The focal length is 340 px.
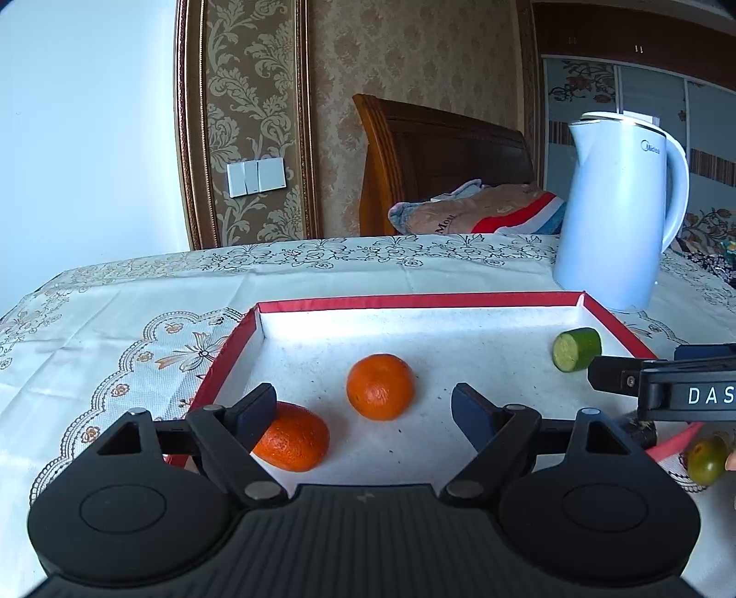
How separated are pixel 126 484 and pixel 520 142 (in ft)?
9.024

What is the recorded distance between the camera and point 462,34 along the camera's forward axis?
1.415 meters

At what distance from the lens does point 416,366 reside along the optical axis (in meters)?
0.258

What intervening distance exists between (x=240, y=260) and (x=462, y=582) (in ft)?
1.710

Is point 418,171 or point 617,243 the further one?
point 418,171

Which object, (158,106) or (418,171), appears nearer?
(158,106)

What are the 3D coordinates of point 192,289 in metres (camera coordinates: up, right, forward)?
(0.021, -0.224, 0.408)

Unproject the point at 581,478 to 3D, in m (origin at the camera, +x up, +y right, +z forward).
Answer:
(-0.036, 0.046, 0.055)

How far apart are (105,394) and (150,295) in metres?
0.207

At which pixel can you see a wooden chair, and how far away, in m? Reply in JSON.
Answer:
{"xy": [437, 152], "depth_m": 1.337}

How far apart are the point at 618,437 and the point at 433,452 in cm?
13.1

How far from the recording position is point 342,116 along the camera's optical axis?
105.4 centimetres

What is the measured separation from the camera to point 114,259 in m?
0.687

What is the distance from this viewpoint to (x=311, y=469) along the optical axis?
170 millimetres

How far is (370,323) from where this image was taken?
29.5 cm

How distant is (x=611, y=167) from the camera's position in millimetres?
291

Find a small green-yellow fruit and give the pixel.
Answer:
(706, 460)

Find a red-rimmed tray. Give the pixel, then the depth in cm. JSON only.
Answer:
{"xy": [414, 301], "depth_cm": 29.5}

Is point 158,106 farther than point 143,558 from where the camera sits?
Yes

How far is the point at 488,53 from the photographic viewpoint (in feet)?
5.476
